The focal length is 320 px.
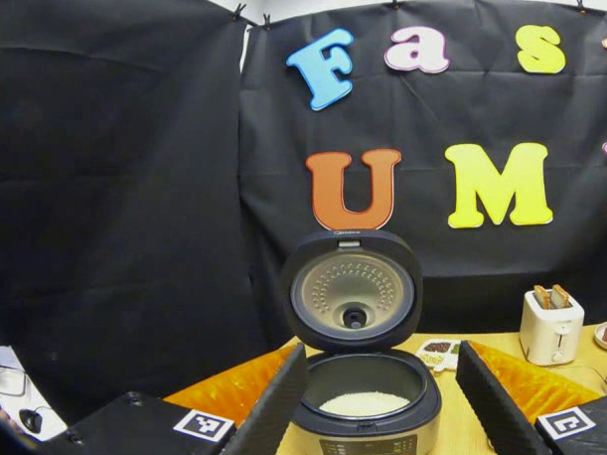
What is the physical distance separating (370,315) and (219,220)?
705 mm

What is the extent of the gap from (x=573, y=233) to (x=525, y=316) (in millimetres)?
367

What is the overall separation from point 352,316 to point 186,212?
2.241 feet

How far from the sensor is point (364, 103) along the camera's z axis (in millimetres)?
964

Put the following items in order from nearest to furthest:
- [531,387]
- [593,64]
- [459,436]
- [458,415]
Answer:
[531,387]
[459,436]
[458,415]
[593,64]

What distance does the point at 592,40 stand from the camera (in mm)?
566

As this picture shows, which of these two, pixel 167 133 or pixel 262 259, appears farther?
pixel 262 259

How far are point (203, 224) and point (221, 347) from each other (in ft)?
1.59

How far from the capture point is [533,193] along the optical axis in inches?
30.43

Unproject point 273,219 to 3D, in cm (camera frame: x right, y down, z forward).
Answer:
(-10.3, -3.1, 107.3)

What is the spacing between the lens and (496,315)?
844 mm

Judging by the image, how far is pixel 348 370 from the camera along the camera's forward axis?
482 millimetres

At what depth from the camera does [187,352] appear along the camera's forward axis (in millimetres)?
939

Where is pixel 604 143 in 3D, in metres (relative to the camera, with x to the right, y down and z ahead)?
(0.925, -0.304, 0.623)

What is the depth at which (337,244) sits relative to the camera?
0.44 metres

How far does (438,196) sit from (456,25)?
2.348ft

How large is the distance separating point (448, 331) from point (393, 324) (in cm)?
57.7

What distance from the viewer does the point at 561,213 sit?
0.73 metres

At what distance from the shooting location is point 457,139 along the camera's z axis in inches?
34.06

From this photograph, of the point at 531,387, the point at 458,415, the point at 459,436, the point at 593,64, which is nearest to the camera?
the point at 531,387

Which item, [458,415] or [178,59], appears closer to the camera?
[458,415]

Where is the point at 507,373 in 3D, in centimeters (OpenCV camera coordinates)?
(7.8, 7.1, 9.7)

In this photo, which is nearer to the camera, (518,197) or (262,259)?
(518,197)
